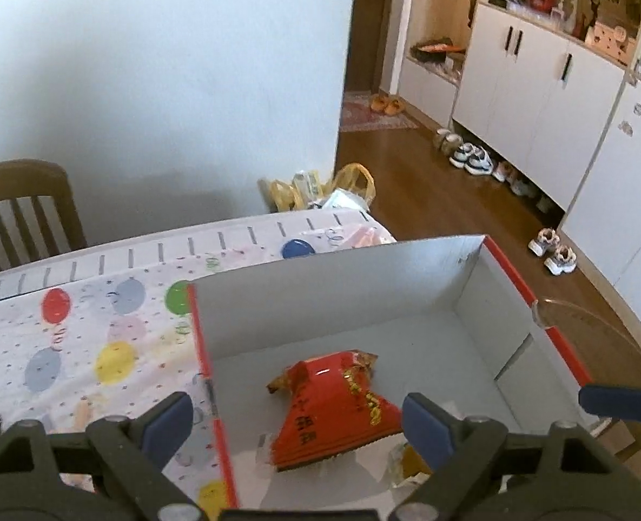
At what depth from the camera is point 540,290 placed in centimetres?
156.1

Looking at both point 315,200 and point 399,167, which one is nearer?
point 315,200

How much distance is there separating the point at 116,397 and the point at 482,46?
2.35 m

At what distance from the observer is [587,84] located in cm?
139.1

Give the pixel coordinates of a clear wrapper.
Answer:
[409,464]

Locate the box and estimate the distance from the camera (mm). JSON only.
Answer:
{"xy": [344, 333], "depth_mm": 397}

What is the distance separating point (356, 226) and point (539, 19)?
6.532 feet

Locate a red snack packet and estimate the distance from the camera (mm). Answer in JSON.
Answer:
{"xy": [336, 413], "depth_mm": 279}

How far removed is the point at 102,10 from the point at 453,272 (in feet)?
3.08

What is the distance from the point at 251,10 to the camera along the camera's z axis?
0.87m

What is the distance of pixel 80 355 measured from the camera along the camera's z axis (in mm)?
346

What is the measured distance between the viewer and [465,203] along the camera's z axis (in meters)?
1.99

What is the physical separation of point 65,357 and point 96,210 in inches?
34.25

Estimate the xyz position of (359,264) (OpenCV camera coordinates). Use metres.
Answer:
(0.033, 0.003, 0.344)

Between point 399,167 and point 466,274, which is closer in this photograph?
point 466,274

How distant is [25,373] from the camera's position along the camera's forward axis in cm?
32.1

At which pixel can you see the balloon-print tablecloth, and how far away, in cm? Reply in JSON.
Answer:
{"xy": [37, 347], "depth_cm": 34.5}

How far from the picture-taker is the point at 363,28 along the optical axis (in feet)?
8.26

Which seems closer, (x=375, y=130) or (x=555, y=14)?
(x=555, y=14)

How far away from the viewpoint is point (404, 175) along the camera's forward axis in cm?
211.3

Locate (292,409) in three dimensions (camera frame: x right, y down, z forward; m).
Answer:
(-0.020, 0.109, 0.281)
